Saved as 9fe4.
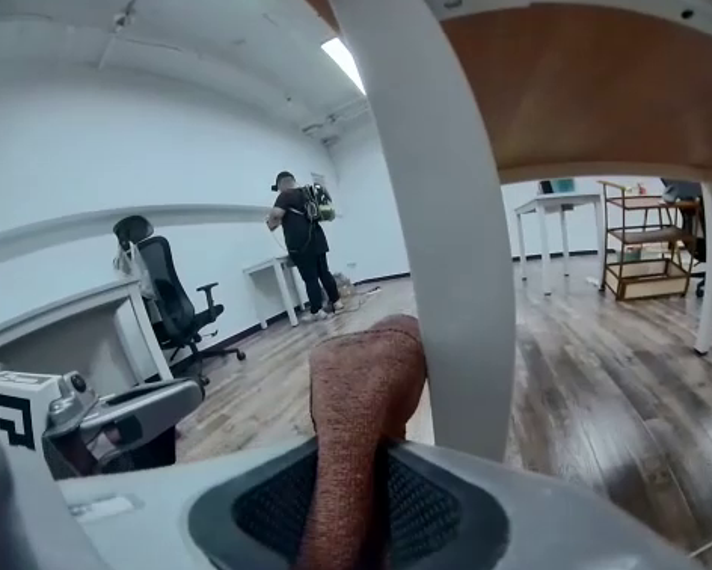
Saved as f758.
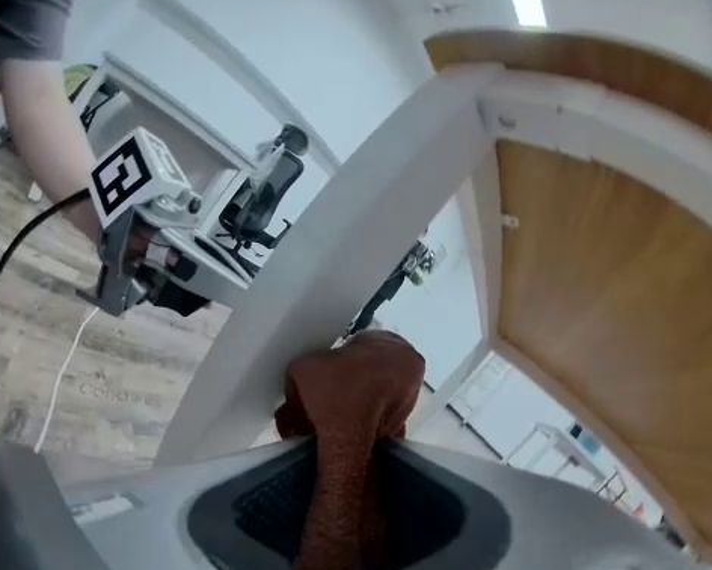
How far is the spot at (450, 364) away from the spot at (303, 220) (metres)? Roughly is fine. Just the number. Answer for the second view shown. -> 4.3
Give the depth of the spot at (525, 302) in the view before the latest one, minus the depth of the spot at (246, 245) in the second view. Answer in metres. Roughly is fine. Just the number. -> -0.4
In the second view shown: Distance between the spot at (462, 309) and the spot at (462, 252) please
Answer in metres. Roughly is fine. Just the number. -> 1.3
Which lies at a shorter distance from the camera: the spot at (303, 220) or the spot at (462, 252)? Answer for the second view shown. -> spot at (303, 220)
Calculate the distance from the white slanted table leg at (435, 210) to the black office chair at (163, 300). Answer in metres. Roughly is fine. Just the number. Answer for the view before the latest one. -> 1.7
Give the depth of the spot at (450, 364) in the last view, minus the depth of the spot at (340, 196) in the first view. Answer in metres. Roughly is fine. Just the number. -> -0.8
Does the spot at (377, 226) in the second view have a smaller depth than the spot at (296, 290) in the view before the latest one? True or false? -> True.
